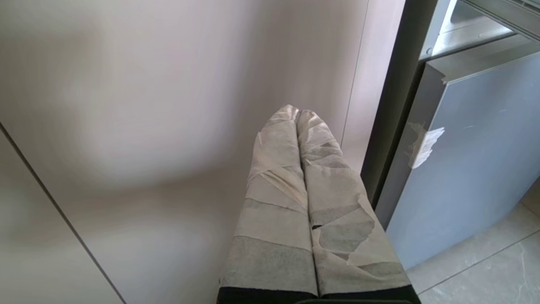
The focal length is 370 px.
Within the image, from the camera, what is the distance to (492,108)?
26.24 inches

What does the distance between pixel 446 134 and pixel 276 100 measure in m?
0.325

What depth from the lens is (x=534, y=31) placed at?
1.616 ft

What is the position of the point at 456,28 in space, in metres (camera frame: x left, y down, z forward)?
(-0.291, -0.195, 0.581)

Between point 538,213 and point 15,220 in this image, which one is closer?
point 15,220

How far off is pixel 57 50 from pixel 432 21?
490mm

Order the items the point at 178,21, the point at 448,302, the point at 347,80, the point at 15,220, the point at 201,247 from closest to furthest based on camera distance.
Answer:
1. the point at 178,21
2. the point at 15,220
3. the point at 347,80
4. the point at 201,247
5. the point at 448,302

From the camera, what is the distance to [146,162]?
504mm

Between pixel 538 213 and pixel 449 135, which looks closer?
pixel 449 135

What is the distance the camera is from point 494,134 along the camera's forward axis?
748mm

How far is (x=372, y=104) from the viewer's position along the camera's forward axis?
0.650m

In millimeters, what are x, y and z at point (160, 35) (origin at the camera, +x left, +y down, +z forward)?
(116, -124, 388)

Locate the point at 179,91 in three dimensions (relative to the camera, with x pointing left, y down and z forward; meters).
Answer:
(0.110, -0.074, 0.449)

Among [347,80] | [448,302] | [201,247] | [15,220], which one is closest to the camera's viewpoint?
[15,220]

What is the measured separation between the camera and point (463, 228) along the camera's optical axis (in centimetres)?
114.2

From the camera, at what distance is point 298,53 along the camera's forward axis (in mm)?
492

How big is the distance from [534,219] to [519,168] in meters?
0.500

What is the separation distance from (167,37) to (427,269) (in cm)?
112.6

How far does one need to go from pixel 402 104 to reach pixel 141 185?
45.0 centimetres

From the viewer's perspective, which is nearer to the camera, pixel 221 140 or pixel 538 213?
pixel 221 140

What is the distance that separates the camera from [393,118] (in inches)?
26.94

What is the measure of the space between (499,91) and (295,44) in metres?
0.391

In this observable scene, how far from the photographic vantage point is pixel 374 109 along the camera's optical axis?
660 mm
